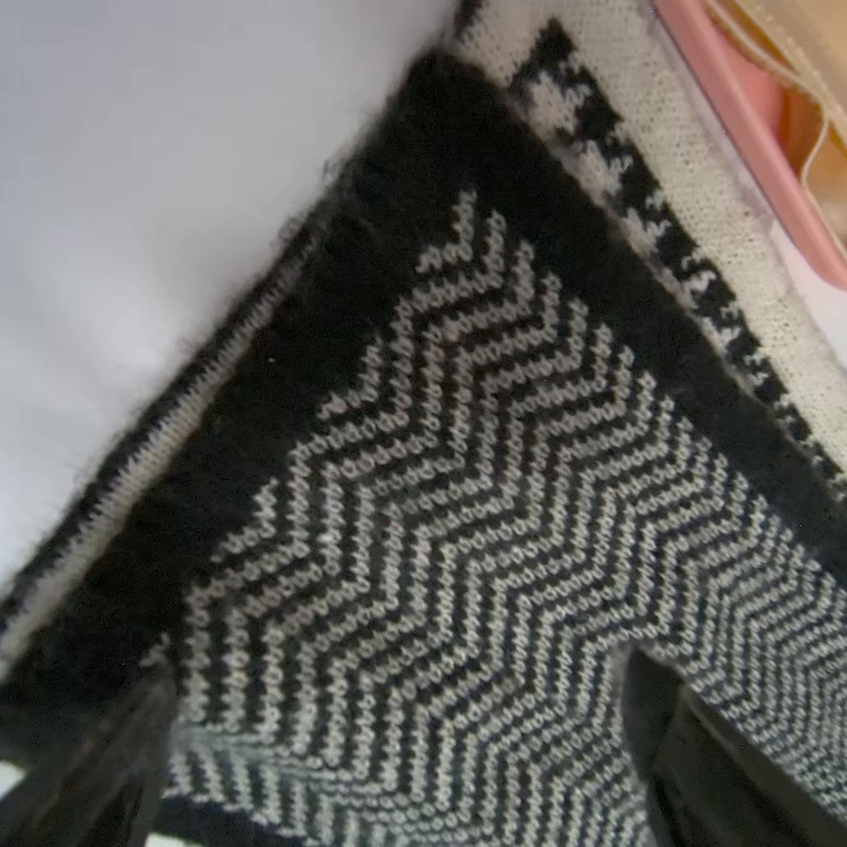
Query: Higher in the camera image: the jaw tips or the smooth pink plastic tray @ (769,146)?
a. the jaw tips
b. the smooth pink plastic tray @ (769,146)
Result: b
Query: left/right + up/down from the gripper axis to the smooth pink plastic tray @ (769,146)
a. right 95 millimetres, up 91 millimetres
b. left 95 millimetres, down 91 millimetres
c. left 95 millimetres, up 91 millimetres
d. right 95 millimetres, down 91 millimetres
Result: a
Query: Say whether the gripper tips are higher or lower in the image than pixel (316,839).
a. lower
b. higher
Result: b
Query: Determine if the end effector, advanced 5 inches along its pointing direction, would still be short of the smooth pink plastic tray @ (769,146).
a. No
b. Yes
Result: a
